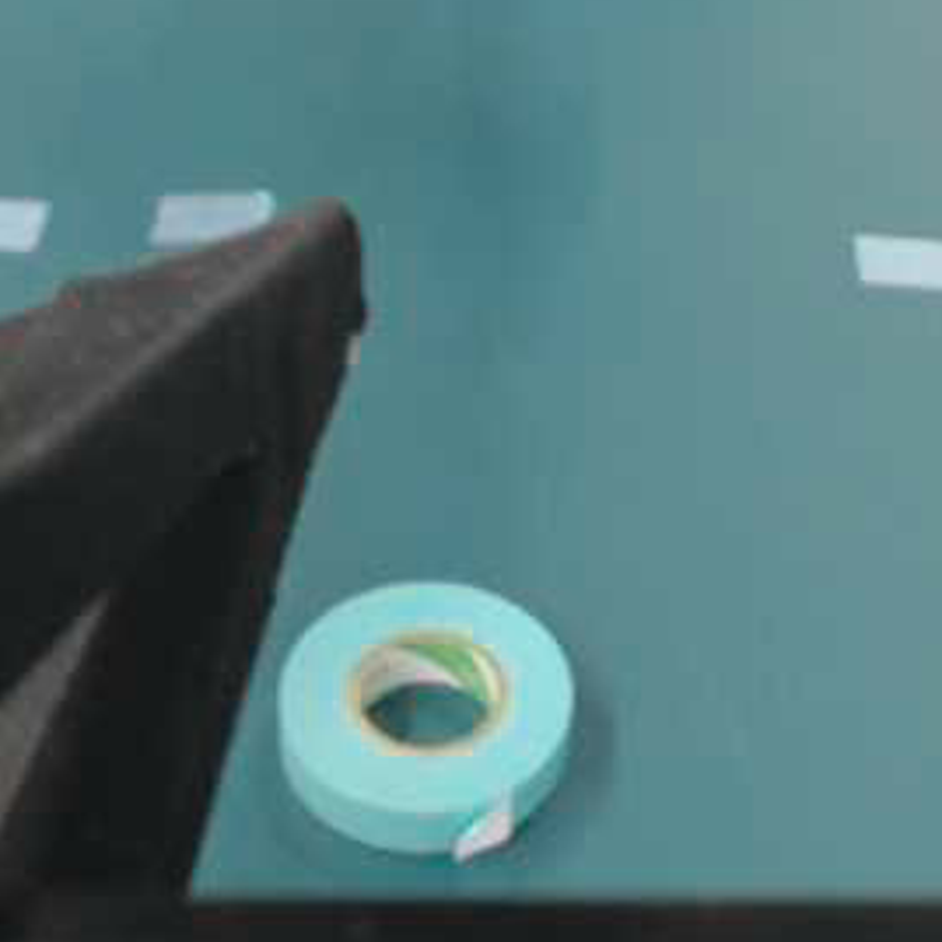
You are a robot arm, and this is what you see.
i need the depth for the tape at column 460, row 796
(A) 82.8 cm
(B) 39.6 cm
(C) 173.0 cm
(B) 39.6 cm
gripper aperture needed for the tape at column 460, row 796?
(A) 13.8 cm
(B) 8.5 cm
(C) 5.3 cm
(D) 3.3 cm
(C) 5.3 cm
